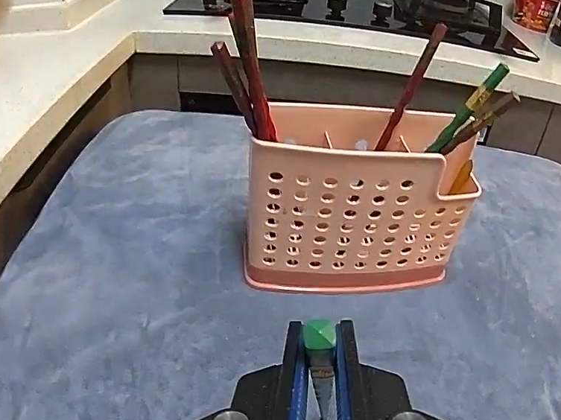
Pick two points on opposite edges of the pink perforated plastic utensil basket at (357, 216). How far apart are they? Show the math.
Physical size ≈ 15.8 cm
Opposite edges: (358, 292), (369, 107)
Size in pixels = √((369 − 358)² + (292 − 107)²) = 185 px
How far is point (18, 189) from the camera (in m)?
0.436
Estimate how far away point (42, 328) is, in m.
0.315
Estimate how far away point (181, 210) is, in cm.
44.8
